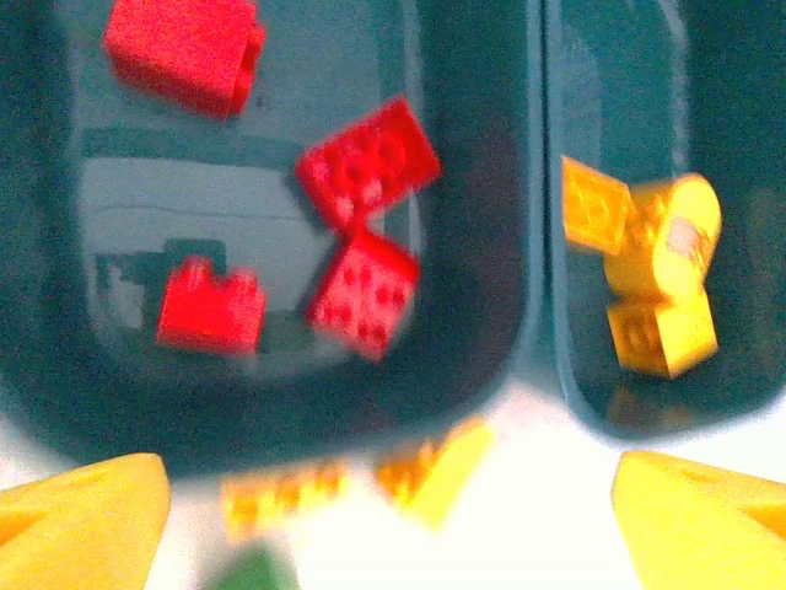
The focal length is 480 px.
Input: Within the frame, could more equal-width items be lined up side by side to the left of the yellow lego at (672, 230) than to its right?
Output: Yes.
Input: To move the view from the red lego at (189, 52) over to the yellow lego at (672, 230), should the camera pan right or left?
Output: Right.
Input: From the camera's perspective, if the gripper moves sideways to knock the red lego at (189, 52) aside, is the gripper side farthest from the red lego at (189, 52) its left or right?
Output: Right.
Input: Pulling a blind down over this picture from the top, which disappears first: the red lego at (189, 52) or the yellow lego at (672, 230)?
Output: The red lego.
